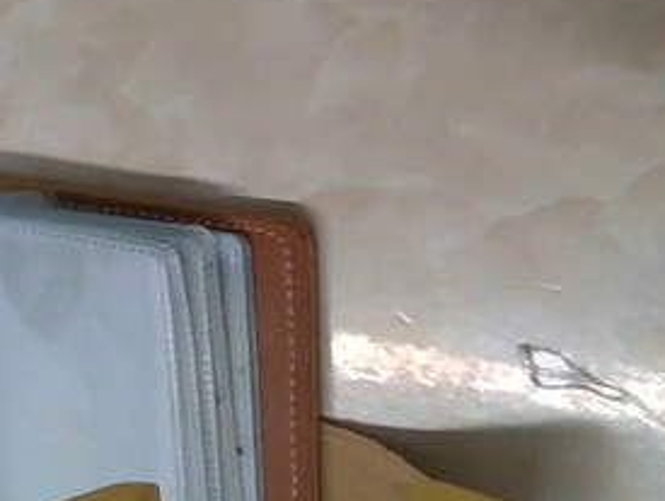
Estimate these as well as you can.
In this image, the depth of the open card holder at x=6, y=400 is roughly 20.6 cm.
Comparing the surface at x=272, y=73 and the surface at x=255, y=485, the more distant object is the surface at x=255, y=485.
The real-world distance between the open card holder at x=6, y=400 and the surface at x=272, y=73 is approximately 9.6 cm.
